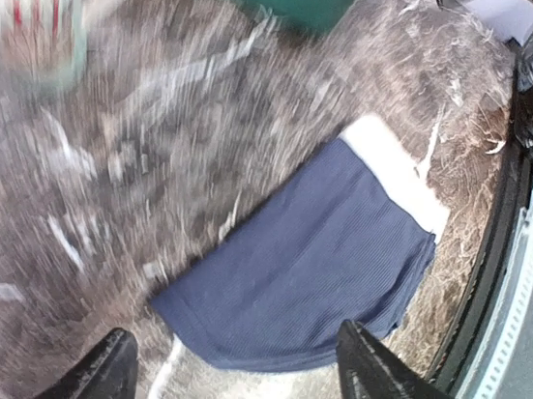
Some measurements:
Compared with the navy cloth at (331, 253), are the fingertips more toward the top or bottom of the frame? bottom
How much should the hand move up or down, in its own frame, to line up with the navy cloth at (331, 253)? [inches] 2.8 down
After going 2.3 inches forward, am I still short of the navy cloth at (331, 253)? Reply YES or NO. YES
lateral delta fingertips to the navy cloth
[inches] 3.0 to the right
